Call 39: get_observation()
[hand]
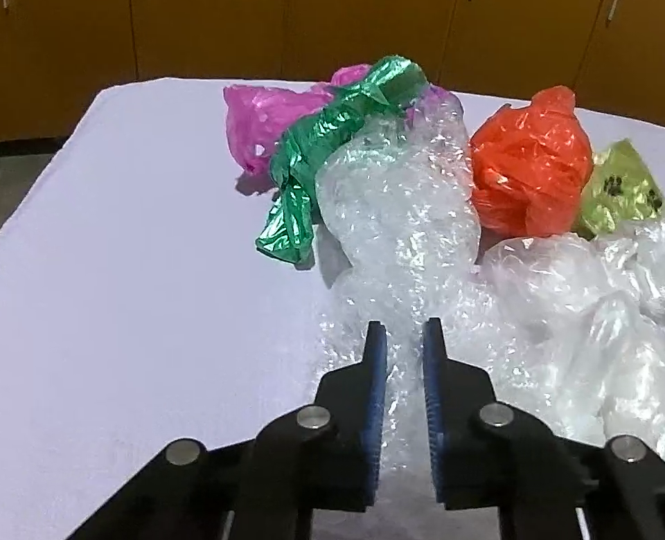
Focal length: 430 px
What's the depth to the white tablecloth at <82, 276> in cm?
19.1 centimetres

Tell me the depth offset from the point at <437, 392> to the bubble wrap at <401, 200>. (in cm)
6.3 centimetres

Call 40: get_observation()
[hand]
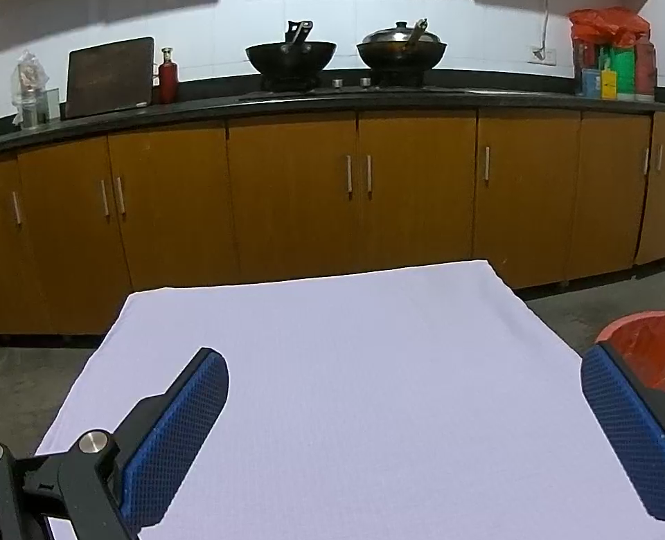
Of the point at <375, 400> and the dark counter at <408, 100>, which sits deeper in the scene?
The dark counter at <408, 100>

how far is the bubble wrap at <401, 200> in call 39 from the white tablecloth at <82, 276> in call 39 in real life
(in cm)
16.1 centimetres

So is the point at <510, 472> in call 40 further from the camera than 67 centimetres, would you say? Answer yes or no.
No

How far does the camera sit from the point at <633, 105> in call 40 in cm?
118.3 centimetres

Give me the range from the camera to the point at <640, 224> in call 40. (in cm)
138.4 centimetres

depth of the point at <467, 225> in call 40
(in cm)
131.5 centimetres

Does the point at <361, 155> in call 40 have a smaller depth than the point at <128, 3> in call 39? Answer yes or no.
No

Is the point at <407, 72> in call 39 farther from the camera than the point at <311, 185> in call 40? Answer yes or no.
No

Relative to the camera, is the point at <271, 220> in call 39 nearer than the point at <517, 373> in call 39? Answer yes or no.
No

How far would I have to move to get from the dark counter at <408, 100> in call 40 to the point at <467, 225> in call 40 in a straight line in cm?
44.6 centimetres

